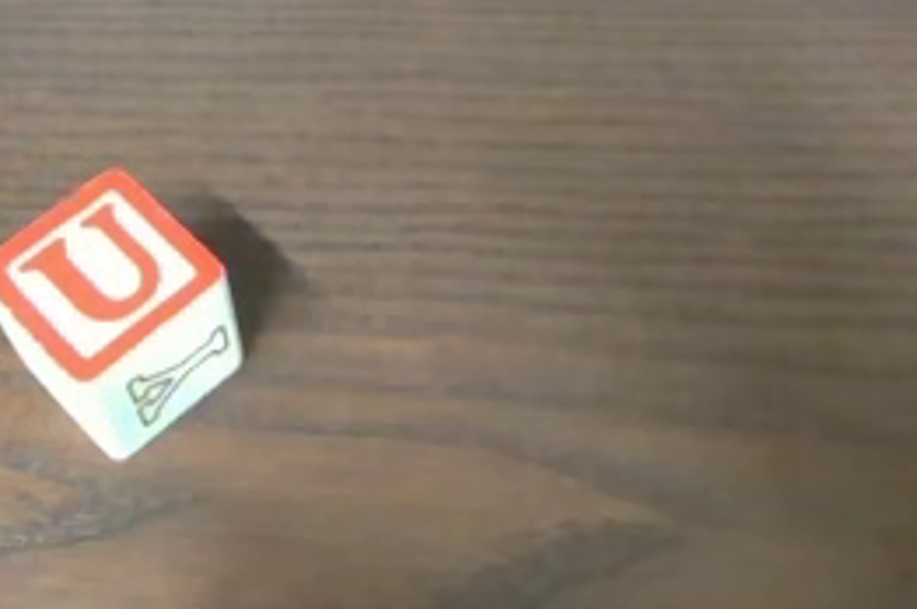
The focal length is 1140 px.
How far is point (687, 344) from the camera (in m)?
0.200
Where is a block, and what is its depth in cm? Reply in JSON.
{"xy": [106, 285], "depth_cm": 17.8}
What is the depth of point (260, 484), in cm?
19.3
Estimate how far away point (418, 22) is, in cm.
23.7
